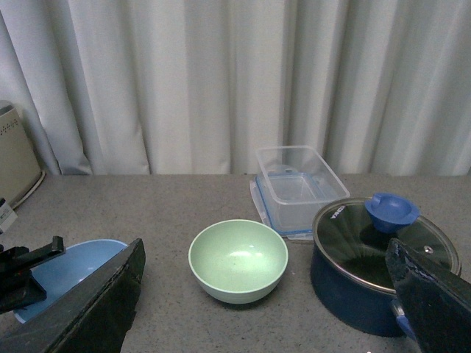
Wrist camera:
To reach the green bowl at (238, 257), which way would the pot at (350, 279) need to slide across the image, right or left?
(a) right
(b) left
b
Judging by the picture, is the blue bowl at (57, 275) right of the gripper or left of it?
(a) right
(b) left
b
